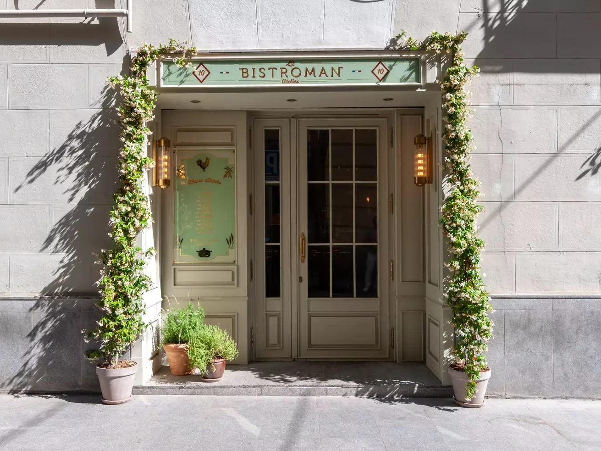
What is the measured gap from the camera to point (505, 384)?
5.33 m

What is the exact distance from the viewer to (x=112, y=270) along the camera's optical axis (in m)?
5.13

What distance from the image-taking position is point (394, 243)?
625cm

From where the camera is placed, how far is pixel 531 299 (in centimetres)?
533

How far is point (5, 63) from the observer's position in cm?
544

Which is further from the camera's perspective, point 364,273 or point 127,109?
point 364,273

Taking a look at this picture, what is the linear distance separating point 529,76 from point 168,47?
11.9ft

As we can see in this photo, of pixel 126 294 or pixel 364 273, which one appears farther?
pixel 364 273

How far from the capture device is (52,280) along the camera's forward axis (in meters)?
5.44

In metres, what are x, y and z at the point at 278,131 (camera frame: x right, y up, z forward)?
(-0.26, 1.12, 6.39)

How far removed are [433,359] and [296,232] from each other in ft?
6.90

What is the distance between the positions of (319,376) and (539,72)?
383cm

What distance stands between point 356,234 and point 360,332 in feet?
3.85

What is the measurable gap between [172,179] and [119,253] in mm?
1322

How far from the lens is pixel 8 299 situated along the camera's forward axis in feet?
17.7

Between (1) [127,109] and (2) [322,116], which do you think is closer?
(1) [127,109]

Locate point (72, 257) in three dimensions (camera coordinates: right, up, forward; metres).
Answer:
(-2.35, -0.33, 5.44)

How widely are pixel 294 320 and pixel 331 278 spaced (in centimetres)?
66

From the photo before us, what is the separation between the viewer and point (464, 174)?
513 cm

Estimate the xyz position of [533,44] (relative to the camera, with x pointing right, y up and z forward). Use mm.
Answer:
(2328, 1812, 5374)

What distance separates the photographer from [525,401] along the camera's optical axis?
5271mm
